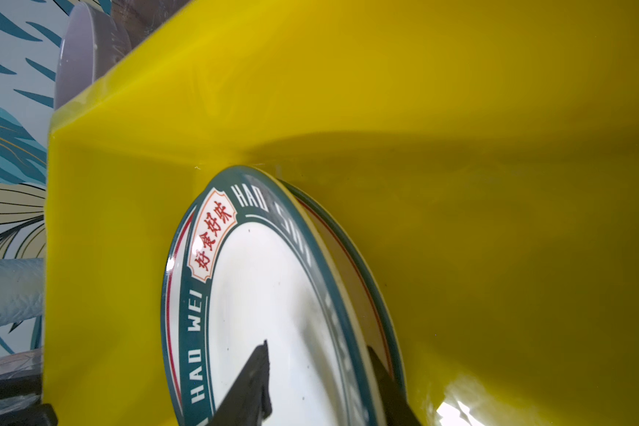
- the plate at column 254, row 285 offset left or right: Left: 0.032 meters.
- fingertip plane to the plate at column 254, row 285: 0.055 meters.
